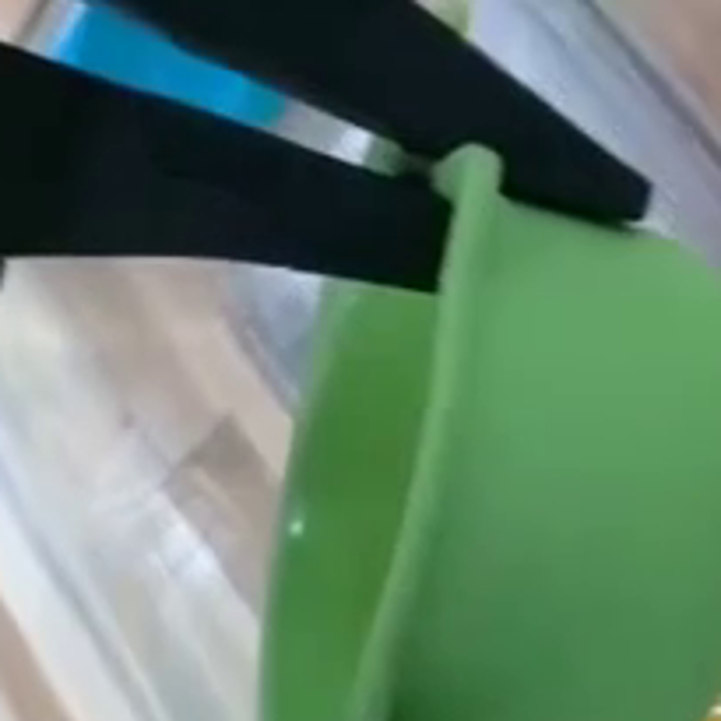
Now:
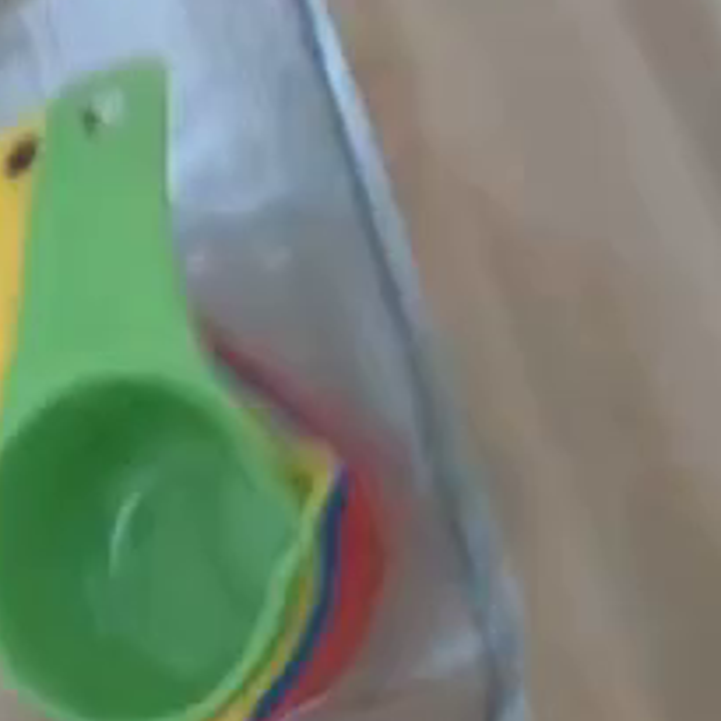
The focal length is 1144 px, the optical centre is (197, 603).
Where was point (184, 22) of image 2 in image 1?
[548, 61]
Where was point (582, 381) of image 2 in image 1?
out of view
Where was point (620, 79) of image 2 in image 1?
out of view
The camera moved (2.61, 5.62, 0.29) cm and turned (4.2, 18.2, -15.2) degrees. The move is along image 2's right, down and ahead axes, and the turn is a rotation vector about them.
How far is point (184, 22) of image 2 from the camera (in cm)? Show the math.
Match in image 1: (548, 61)
Lens distortion: small
With the camera's turn undone = (548, 61) rotated by (-4.2, -18.2, 15.2) degrees = (280, 243)
Shift in y = 243 − 22 = 221 px
Pixels from centre = 243 − 603 = -360 px
Depth = (focal length × move down − pixels from centre × move ahead) ÷ shift = (1144 × 5.62 − (-360) × 0.29) ÷ 221 = (6429.28 − (-104.4)) ÷ 221 = 6533.68 ÷ 221 = 29.6 cm
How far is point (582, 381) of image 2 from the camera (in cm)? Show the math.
Match in image 1: out of view, so can't triangulate
Estimated depth ≈ 25.8 cm
